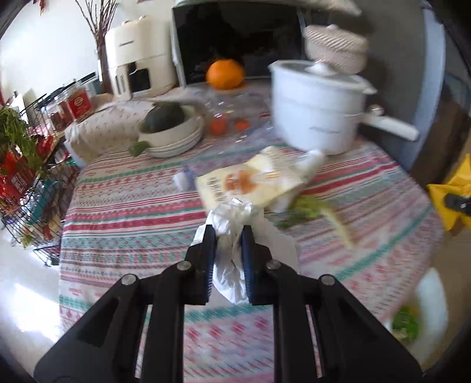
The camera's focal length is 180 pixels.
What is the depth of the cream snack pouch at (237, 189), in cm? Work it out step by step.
Physical size ≈ 14.2 cm
Edge pixels: (203, 204), (289, 167)
Size in the image = sqrt((289 - 203)^2 + (204 - 167)^2) = 94 px
Depth = focal length * physical size / size in the image = 180 * 14.2 / 94 = 27.2 cm
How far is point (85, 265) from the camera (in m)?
0.217
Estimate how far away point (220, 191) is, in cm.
26.4
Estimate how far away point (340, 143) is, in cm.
33.1
